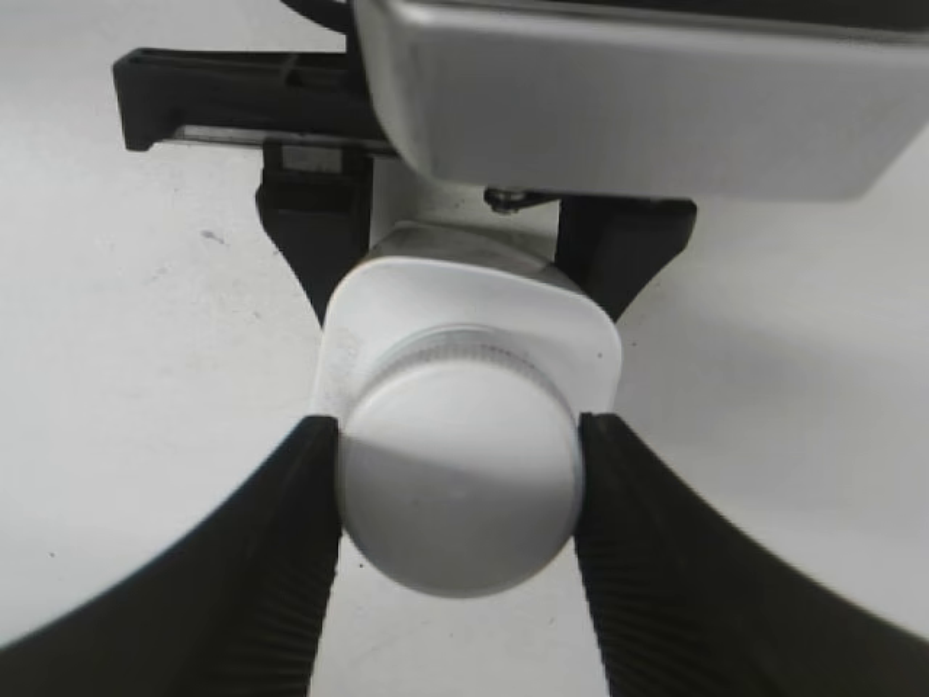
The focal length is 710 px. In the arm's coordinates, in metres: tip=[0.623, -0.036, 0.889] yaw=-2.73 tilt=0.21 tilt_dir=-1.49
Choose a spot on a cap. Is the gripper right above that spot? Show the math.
Cap: pixel (460, 487)
Going straight down, the gripper lands at: (461, 471)
Offset right in the picture ≈ -0.002 m
Offset up in the picture ≈ 0.004 m
Picture right, in the arm's axes = (cos(yaw), sin(yaw)) = (cos(-2.73), sin(-2.73)) = (-0.916, -0.400)
Picture up, in the arm's axes = (-sin(yaw), cos(yaw)) = (0.400, -0.916)
Move = offset right × picture right + offset up × picture up = -0.002 × (-0.916, -0.400) + 0.004 × (0.400, -0.916) = (0.003, -0.003) m
Target = tip + move = (0.623, -0.036) + (0.003, -0.003) = (0.626, -0.039) m
Distance to move = √(0.003² + (-0.003)²) = 0.004 m
Lined up (within 0.02 m)? 0.004 < 0.02, so yes
